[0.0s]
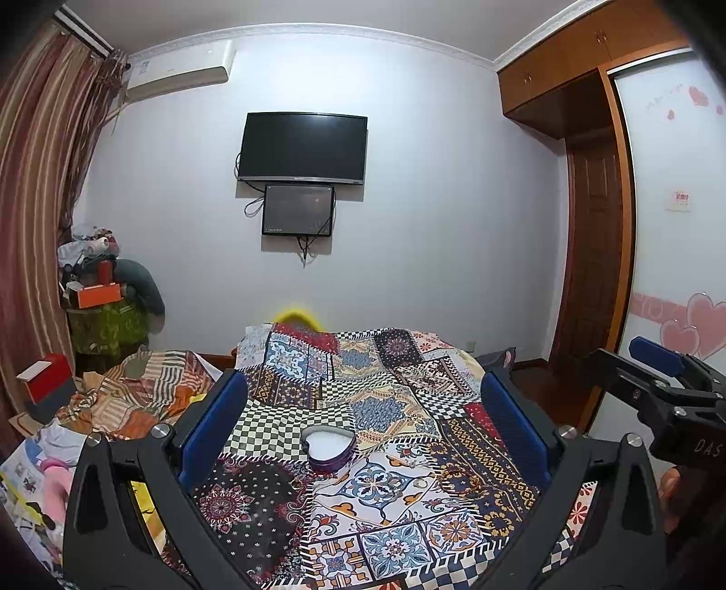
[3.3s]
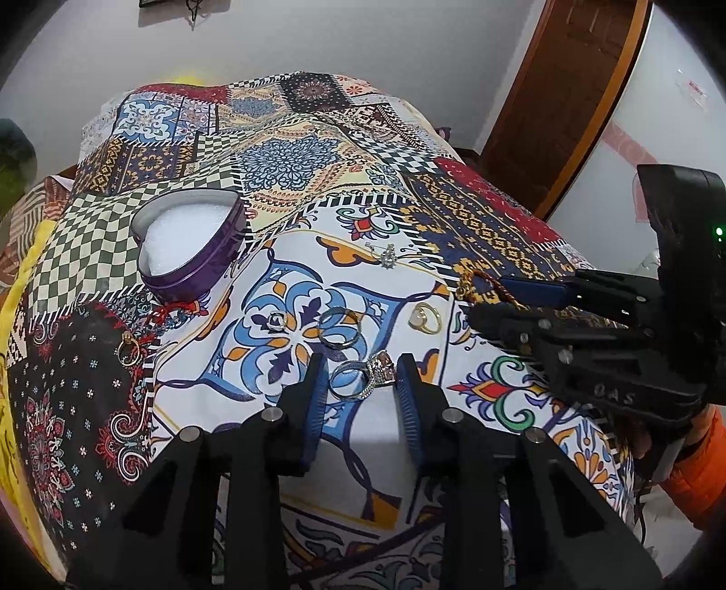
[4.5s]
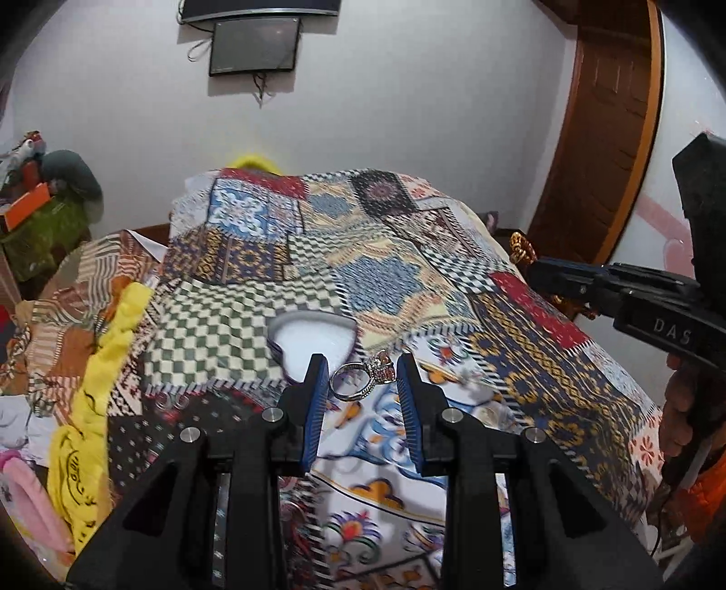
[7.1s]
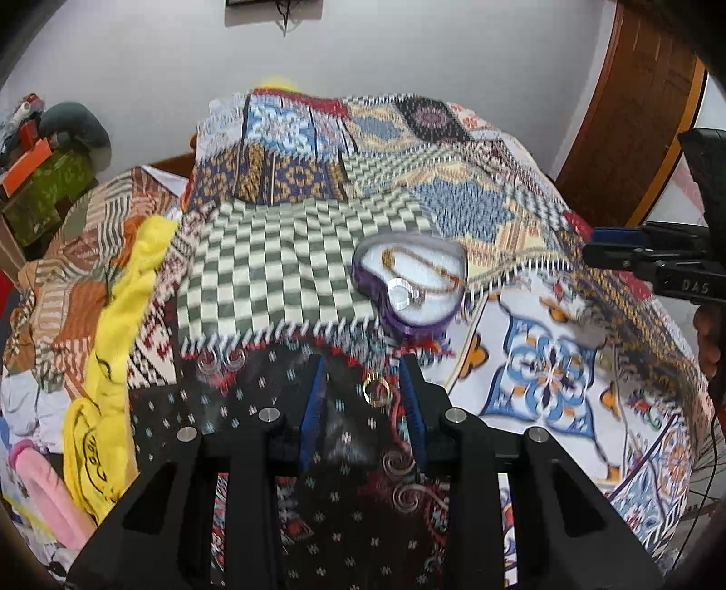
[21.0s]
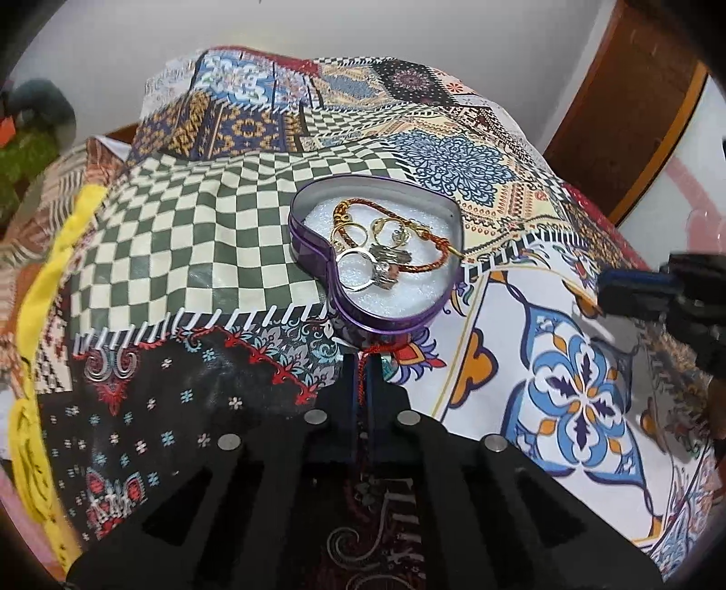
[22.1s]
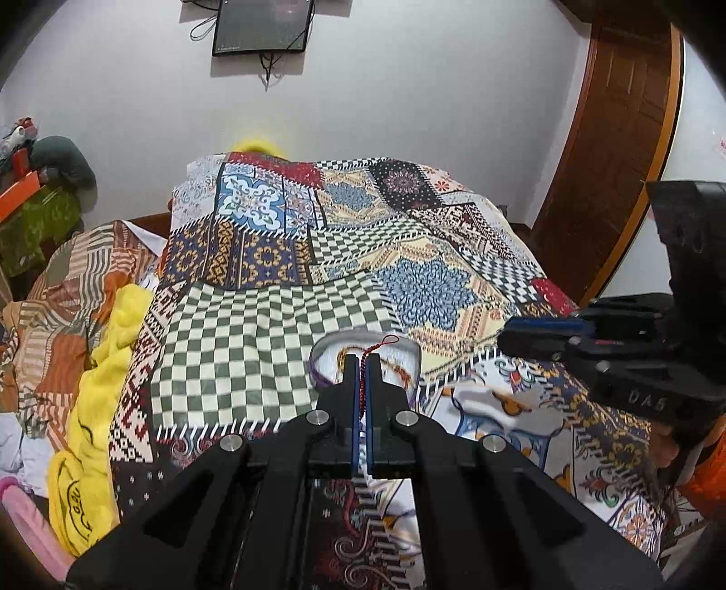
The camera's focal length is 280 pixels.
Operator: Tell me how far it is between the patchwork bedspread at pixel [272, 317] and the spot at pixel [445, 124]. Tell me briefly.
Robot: About 1.51 m, straight-line.
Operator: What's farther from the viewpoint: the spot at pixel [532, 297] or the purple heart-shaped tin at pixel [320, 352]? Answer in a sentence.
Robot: That would be the spot at pixel [532, 297].
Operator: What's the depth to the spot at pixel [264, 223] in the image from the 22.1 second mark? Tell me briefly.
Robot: Looks like 0.44 m.
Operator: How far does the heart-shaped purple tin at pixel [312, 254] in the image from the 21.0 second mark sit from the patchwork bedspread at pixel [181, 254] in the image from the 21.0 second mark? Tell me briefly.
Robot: Best guess: 0.08 m.
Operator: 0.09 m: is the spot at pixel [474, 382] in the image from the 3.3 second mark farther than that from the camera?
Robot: yes
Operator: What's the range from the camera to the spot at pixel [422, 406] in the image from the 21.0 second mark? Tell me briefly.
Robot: 0.12 m from the camera.
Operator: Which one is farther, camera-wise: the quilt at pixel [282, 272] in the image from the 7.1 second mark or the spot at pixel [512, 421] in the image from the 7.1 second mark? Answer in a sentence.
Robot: The farther one is the quilt at pixel [282, 272] in the image from the 7.1 second mark.
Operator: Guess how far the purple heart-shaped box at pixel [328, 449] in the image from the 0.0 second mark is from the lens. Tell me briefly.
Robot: About 0.43 m from the camera.
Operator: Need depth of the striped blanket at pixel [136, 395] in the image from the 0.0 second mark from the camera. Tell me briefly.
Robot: Roughly 0.72 m.
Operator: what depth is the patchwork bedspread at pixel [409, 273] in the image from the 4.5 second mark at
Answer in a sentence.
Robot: I'd say 0.41 m.
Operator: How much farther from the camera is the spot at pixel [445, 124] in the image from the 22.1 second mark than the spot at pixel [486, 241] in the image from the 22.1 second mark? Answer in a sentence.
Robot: The spot at pixel [445, 124] in the image from the 22.1 second mark is 0.73 m farther back.
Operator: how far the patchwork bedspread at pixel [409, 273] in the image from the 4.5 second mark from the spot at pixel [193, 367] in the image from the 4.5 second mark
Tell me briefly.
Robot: approx 0.32 m
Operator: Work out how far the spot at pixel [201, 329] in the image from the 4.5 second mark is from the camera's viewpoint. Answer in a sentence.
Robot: It's roughly 0.29 m from the lens.
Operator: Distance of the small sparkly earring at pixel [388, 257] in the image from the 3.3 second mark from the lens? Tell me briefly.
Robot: Around 0.18 m.
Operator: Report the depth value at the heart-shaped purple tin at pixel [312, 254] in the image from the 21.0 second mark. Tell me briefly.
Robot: Approximately 0.14 m.
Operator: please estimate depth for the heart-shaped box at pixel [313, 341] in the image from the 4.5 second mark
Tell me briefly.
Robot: Around 0.30 m.
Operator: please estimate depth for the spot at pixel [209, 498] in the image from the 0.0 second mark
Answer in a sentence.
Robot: The spot at pixel [209, 498] in the image from the 0.0 second mark sits about 0.29 m away.
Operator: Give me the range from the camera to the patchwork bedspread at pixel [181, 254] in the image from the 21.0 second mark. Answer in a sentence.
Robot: That's 0.14 m.
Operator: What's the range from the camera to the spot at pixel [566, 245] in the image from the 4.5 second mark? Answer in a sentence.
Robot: Its depth is about 1.65 m.
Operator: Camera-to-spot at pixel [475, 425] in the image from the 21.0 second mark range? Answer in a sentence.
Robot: It's 0.10 m away.
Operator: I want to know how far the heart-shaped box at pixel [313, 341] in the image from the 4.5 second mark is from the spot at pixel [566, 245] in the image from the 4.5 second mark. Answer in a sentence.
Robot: I get 2.10 m.
